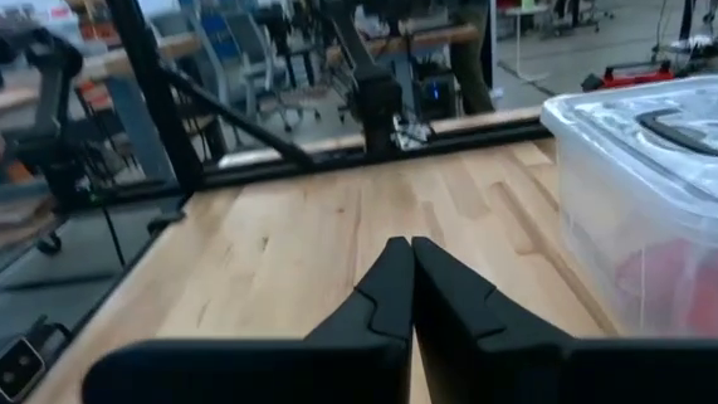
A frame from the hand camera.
The distance from the camera to pixel (420, 225) exceeds that to pixel (50, 398) by 5.9 inches.
The depth at pixel (381, 232) is 21.5 inches.
Relative to pixel (685, 183), pixel (8, 369) is further back by 5.4 inches.
A straight line from pixel (50, 398) to pixel (685, 183) would be 21.5 inches long.
